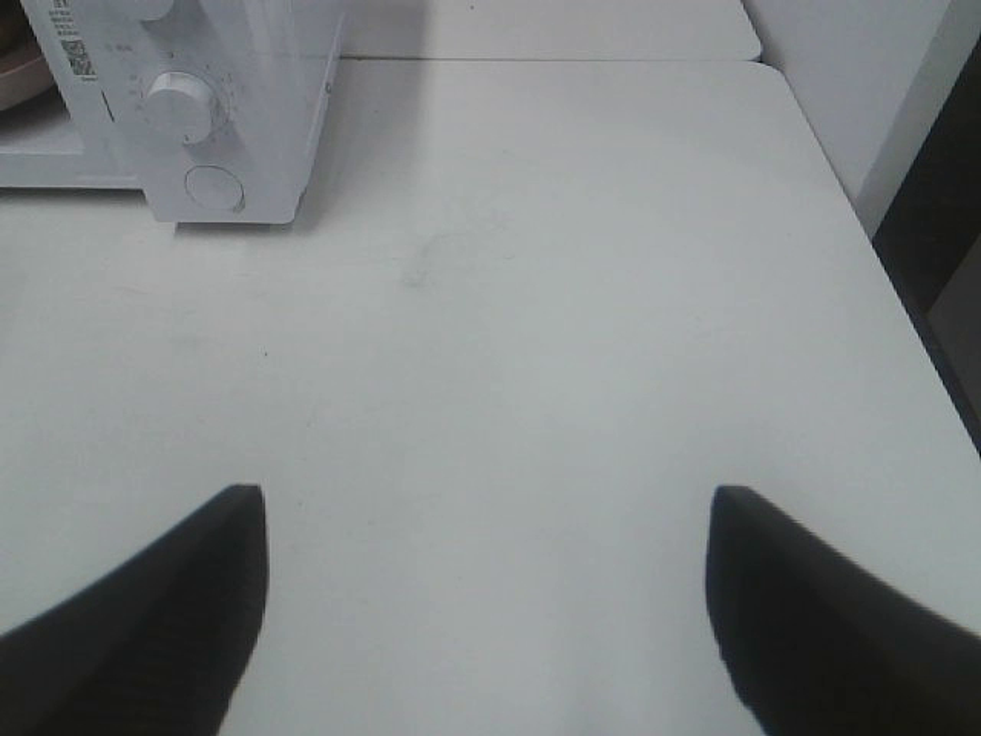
<question>How much farther forward along the gripper's pointing direction is the round button at x=212, y=187 than the fingertips (metres)?</question>
<answer>0.396 m.</answer>
<question>Identify whether the round button at x=212, y=187 is left or right of the gripper in the image.</question>
<answer>Left.</answer>
